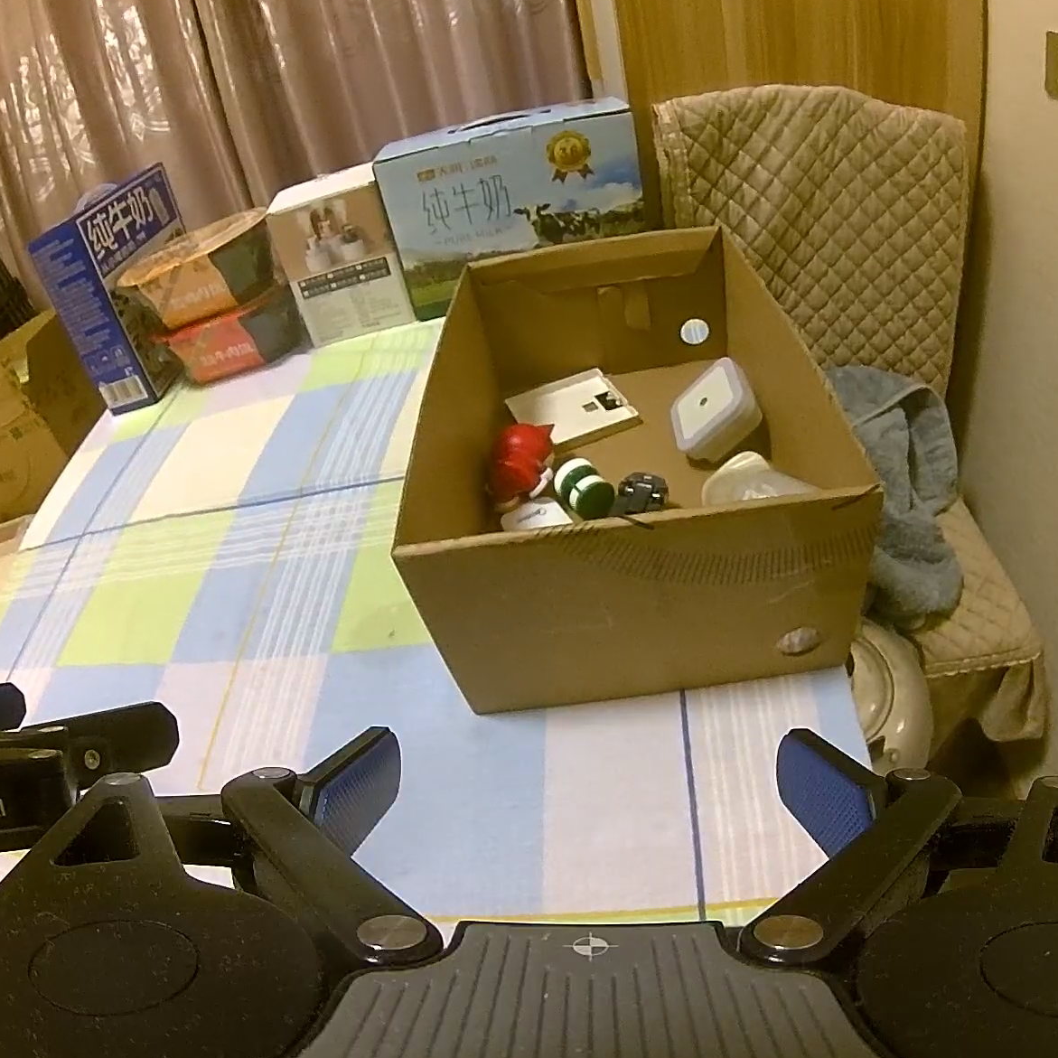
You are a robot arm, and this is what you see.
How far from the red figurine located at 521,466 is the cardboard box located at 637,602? That's roughly 18.4 centimeters.
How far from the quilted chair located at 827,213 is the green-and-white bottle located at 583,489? That's roughly 57.9 centimeters.
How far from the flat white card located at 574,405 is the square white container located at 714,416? That's roughly 14.6 centimeters.
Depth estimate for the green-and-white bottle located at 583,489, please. It's about 44.0 centimeters away.
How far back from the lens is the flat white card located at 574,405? Depth: 55.3 centimeters.
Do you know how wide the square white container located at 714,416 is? Maybe 6.9 centimeters.
